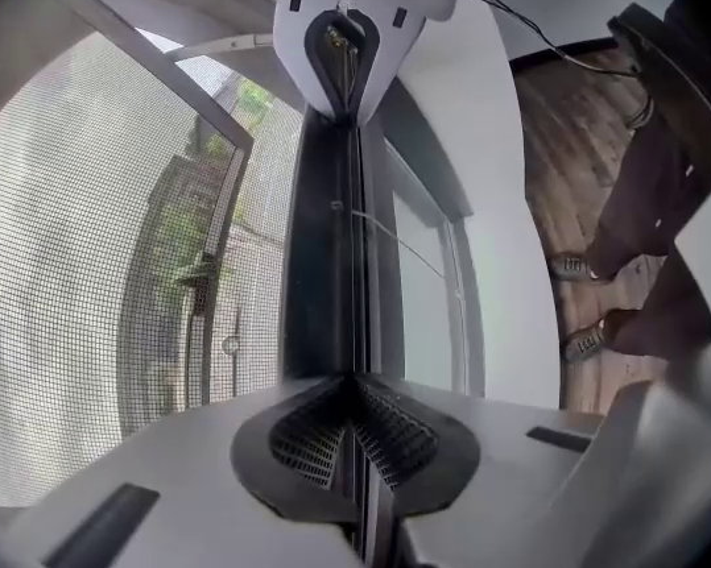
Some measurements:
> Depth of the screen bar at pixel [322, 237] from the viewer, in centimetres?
13 cm.
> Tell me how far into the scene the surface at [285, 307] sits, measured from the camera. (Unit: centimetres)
11 cm.
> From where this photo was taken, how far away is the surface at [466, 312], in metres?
0.82 m.
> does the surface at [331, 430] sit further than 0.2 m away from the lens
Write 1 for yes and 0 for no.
0
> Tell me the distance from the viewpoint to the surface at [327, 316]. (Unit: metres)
0.12 m.
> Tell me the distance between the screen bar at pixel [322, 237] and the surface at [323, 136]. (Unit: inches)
4 in.
